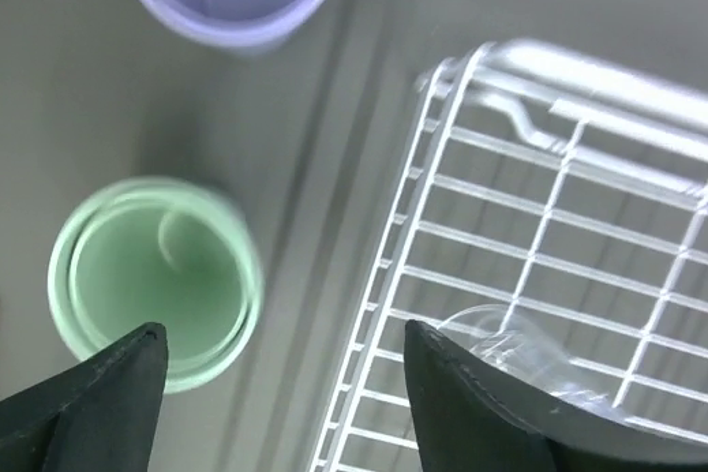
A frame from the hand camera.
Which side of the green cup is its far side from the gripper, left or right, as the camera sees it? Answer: left
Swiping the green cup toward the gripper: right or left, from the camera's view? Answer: right
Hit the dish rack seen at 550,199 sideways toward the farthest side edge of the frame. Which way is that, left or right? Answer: left
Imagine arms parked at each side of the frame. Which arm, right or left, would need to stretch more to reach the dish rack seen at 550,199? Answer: left
